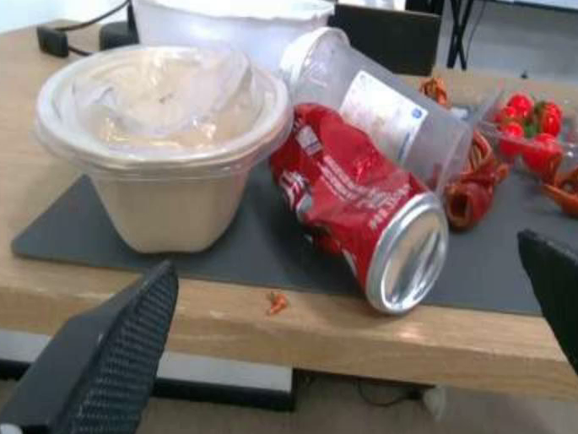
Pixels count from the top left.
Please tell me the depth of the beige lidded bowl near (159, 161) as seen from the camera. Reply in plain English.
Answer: The camera is 18.4 cm from the beige lidded bowl near (159, 161).
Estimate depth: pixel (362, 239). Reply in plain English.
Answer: It's about 20.2 cm away.
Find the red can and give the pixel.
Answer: (361, 212)
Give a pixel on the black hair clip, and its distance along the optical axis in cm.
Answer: There isn't a black hair clip in this view.
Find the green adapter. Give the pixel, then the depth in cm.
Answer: I don't see any green adapter in this image.
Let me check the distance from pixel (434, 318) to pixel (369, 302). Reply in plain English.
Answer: They're about 3.7 cm apart.
